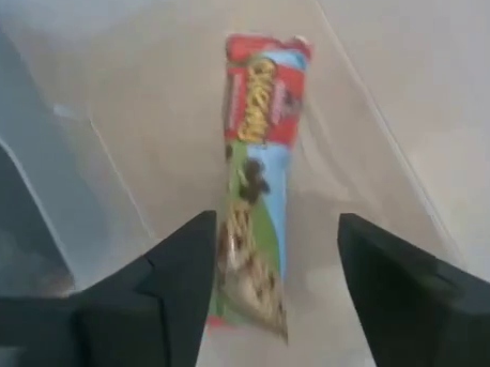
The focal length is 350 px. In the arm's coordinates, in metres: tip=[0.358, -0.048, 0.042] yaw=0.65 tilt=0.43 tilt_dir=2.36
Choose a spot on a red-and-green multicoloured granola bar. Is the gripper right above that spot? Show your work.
Red-and-green multicoloured granola bar: at (258, 174)
Where the gripper would land: (275, 228)
Offset right in the image ≈ -0.006 m
Offset up in the image ≈ 0.020 m
Image right, in the arm's axes = (cos(yaw), sin(yaw)) = (cos(0.65), sin(0.65)) = (0.796, 0.605)
Image up, in the arm's axes = (-sin(yaw), cos(yaw)) = (-0.605, 0.796)
Move = offset right * image right + offset up * image up = -0.006 * (0.796, 0.605) + 0.020 * (-0.605, 0.796) = (-0.017, 0.012) m
New position = tip + move = (0.358, -0.048) + (-0.017, 0.012) = (0.341, -0.036) m
Distance to move = sqrt((-0.017)^2 + 0.012^2) = 0.021 m
Lined up (within 0.02 m)? 0.021 >= 0.02, so no
